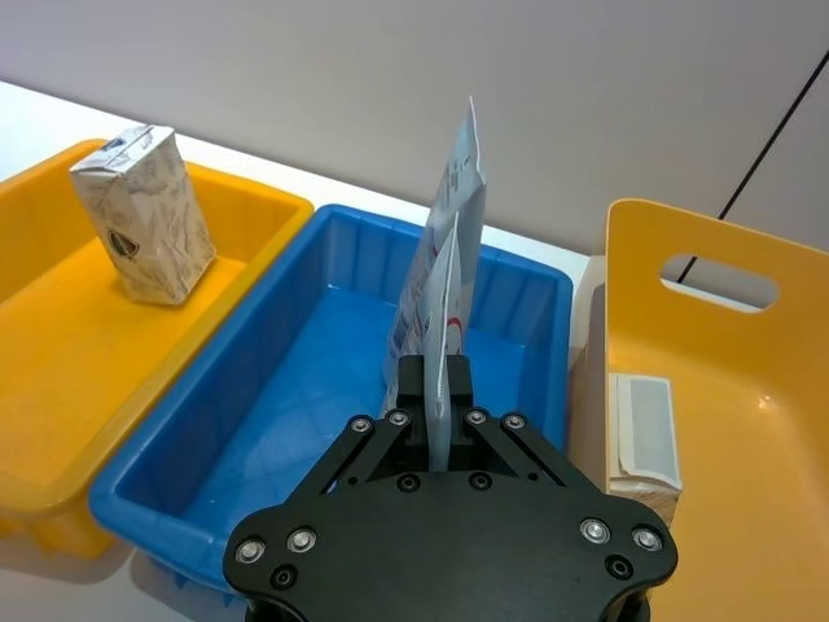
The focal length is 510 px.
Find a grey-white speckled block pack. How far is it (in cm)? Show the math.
Location: (144, 214)
Endpoints: (112, 139), (191, 290)
Apparent size = √((191 - 112)² + (290 - 139)²) = 170 px
Actual size ≈ 10.4 cm
Distance from the camera = focal length × actual size / apparent size = 510 × 10.4 / 170 = 31.2 cm
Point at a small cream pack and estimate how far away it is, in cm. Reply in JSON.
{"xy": [644, 429], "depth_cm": 21.1}
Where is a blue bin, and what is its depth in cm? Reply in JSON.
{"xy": [299, 390], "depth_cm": 31.5}
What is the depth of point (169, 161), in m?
0.31
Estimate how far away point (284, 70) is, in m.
0.47
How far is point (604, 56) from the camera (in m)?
0.40
